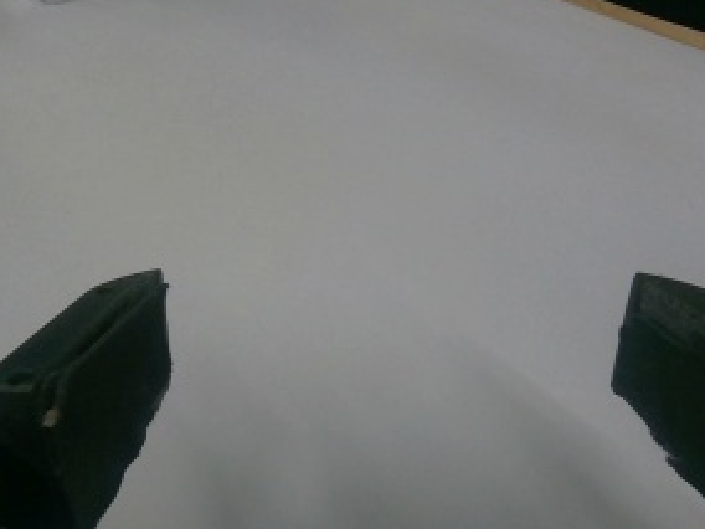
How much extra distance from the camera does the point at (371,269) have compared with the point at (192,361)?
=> By about 3.5 cm.
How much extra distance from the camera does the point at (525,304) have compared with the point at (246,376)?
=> By about 3.1 cm.
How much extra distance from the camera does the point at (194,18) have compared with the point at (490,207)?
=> By about 11.2 cm.
